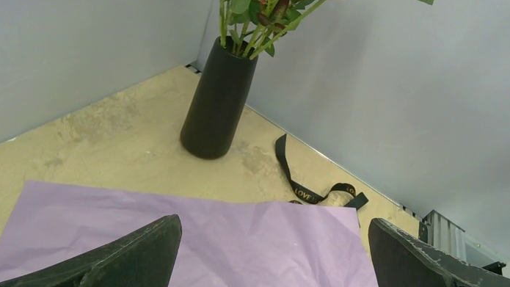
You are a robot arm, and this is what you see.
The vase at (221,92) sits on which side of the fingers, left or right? Should be left.
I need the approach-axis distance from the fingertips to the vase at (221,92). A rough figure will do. 36 centimeters forward.
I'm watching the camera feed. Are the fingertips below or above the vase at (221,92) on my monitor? The fingertips appear below the vase at (221,92) in the picture.
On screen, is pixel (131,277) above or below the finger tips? In the image, pixel (131,277) is below the finger tips.
